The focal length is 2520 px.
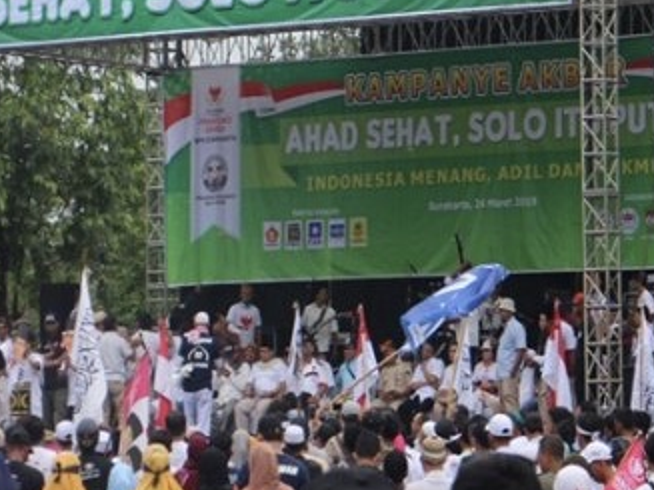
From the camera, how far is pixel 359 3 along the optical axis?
954 inches

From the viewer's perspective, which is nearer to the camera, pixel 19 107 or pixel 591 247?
pixel 591 247

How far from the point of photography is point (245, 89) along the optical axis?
1183 inches

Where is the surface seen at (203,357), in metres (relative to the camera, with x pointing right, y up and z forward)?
(-1.26, -1.13, 25.56)

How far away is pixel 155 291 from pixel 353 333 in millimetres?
3317

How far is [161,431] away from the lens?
15031mm

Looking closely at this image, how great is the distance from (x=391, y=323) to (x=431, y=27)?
3448 millimetres

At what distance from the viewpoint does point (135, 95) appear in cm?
3504

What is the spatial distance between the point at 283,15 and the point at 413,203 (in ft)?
14.6

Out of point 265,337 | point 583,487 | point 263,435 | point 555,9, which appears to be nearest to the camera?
point 583,487

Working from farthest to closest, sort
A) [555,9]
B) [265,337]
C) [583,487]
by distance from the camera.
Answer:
1. [265,337]
2. [555,9]
3. [583,487]

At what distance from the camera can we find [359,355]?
84.0ft

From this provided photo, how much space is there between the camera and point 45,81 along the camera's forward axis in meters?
34.0

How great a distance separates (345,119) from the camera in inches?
1153

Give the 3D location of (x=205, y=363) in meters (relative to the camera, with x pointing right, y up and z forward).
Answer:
(-1.24, -1.19, 25.55)

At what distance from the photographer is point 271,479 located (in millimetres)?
13472

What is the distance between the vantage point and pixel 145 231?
3532cm

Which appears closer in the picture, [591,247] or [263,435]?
[263,435]

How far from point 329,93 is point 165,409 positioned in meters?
7.84

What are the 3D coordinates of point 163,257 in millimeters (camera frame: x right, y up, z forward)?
(-1991, -145, 30590)

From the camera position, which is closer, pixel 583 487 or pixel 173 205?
pixel 583 487

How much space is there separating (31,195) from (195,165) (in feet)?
15.0

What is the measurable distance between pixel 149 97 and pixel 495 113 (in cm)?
525
